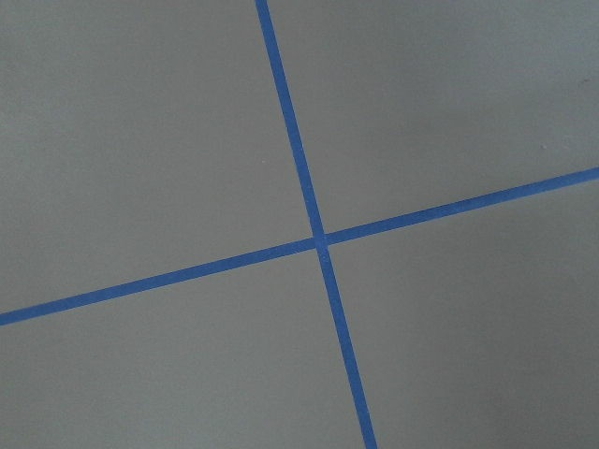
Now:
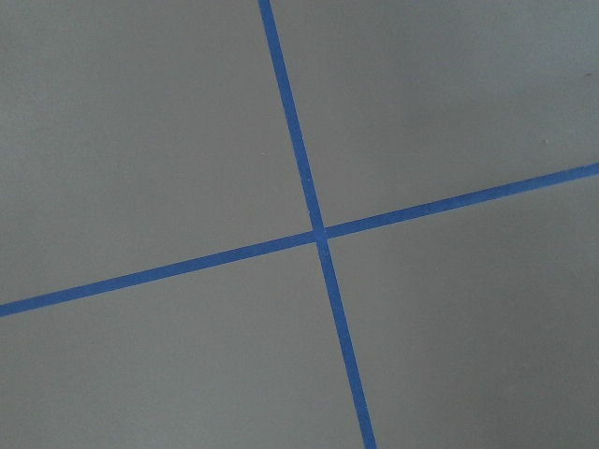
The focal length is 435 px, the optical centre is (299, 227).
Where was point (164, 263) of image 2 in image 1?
[166, 270]
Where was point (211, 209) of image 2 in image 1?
[213, 216]
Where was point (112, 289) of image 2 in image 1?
[115, 296]
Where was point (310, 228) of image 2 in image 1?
[310, 235]
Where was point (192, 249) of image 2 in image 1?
[193, 256]
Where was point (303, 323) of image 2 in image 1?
[304, 329]
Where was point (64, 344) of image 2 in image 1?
[67, 352]
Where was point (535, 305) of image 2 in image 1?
[534, 309]
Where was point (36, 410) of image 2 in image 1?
[40, 417]
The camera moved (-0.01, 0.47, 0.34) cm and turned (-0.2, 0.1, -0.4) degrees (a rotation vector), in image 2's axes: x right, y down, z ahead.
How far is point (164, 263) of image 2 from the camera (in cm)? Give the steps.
Match in image 1: (166, 270)
Lens distortion: small
Without the rotation = (166, 270) rotated by (0.2, -0.1, 0.4) degrees = (165, 268)
Parallax in y = 268 − 263 = 5 px, too small to triangulate
Estimated depth ≈ 37.3 cm
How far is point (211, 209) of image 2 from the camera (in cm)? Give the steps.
Match in image 1: (213, 216)
Lens distortion: small
Without the rotation = (213, 216) rotated by (0.2, -0.1, 0.4) degrees = (212, 214)
Parallax in y = 214 − 209 = 5 px, too small to triangulate
Estimated depth ≈ 37.3 cm
